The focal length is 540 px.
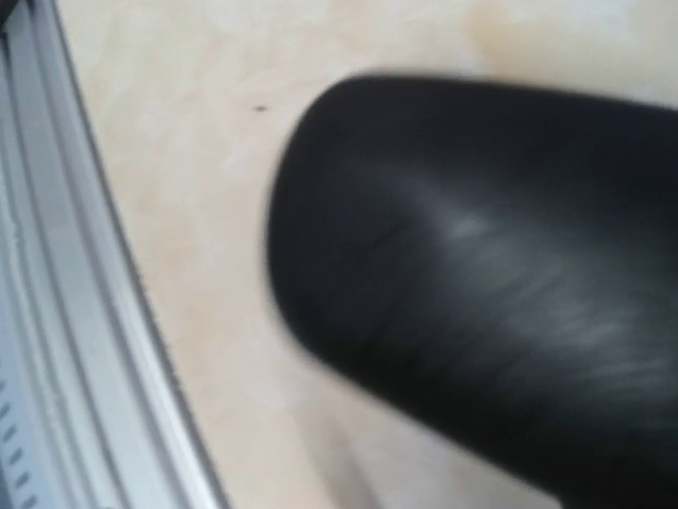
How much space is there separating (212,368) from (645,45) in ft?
0.444

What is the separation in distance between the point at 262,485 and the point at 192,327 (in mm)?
50

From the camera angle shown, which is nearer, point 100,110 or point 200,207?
point 200,207

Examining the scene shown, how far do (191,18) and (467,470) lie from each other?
0.162m

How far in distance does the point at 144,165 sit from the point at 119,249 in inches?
1.20

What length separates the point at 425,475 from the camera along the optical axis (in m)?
0.115

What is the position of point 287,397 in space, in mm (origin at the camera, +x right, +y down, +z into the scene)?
(-13, 37, 137)

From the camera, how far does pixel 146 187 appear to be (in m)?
0.176

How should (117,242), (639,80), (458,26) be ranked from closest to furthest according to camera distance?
(639,80), (458,26), (117,242)

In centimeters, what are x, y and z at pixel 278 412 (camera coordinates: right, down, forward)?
(-1.6, 4.1, 13.8)

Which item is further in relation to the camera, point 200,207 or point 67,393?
point 67,393

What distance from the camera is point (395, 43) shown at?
5.08 inches

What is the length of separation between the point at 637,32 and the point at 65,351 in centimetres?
20.9

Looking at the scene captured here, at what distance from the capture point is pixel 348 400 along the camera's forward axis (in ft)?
0.417

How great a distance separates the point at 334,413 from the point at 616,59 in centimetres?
10.1

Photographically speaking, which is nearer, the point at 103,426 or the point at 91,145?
the point at 103,426

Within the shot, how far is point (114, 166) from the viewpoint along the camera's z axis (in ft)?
0.617

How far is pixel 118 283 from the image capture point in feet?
0.586

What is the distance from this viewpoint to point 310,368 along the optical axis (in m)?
0.134

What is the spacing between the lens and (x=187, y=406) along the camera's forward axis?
156 millimetres

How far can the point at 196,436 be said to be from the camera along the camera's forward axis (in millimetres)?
153

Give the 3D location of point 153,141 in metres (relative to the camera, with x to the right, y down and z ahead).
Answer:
(-0.063, -0.038, 0.176)

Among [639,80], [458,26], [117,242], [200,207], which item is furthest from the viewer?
[117,242]
